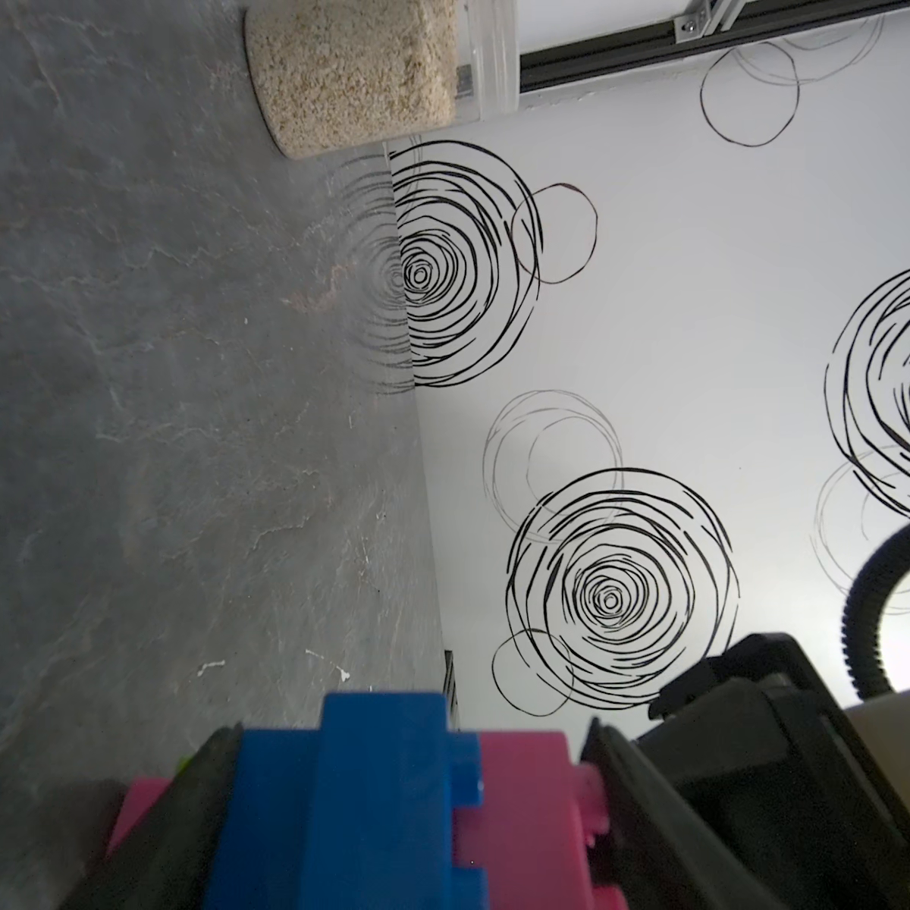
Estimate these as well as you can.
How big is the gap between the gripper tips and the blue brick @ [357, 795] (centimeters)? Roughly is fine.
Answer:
The gap is 3 centimeters.
